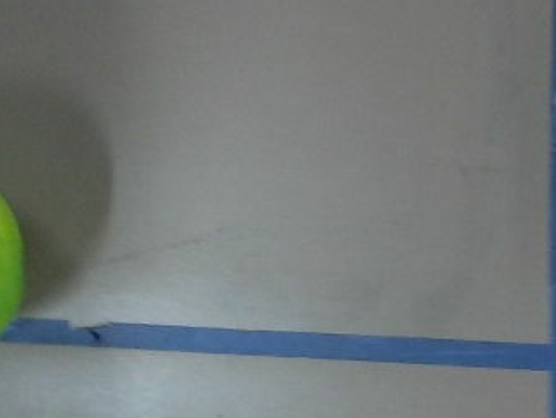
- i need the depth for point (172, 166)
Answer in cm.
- Approximately 30.7 cm
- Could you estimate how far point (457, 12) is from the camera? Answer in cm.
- Approximately 28.3 cm
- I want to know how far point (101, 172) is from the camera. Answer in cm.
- Approximately 31.3 cm
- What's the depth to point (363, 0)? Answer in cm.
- Approximately 28.9 cm
